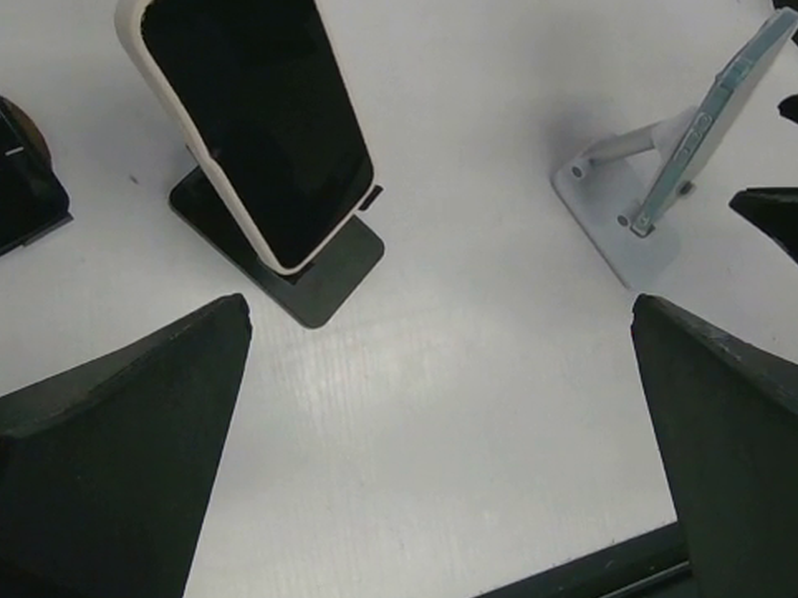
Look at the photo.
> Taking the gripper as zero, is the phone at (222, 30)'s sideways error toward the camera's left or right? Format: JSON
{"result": "left"}
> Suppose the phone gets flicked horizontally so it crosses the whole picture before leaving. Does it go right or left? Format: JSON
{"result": "right"}
